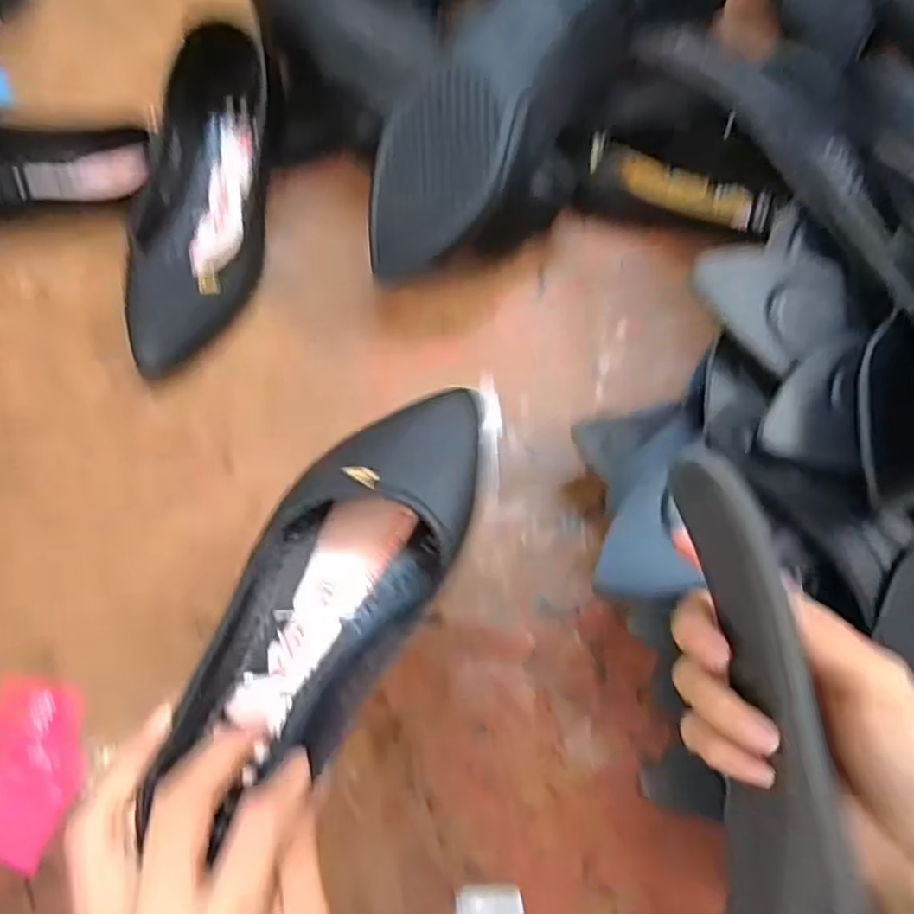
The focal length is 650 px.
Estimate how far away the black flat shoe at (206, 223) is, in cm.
46.6
